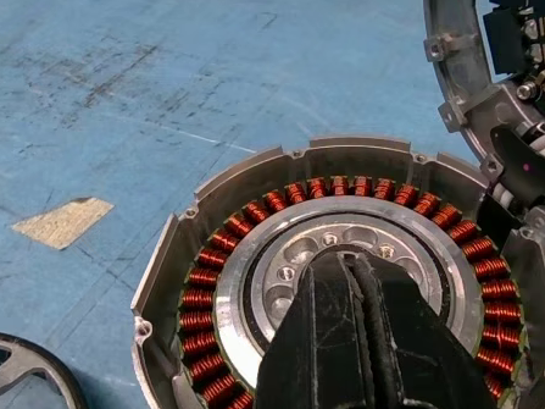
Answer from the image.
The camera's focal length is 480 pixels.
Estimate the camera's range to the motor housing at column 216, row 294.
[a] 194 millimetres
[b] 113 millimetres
[b]
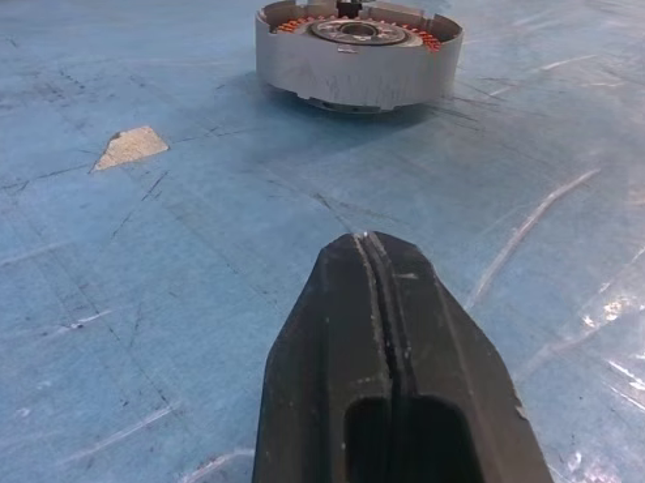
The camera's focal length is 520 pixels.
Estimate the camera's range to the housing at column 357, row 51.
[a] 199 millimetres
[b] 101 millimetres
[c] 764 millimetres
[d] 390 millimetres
[a]
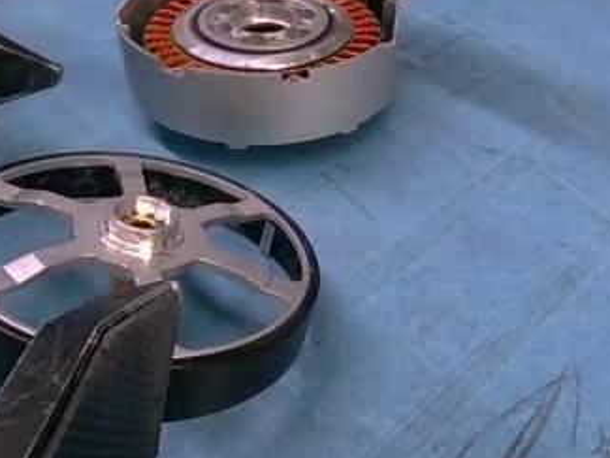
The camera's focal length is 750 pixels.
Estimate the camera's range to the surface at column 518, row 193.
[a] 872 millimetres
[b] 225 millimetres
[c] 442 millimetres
[b]
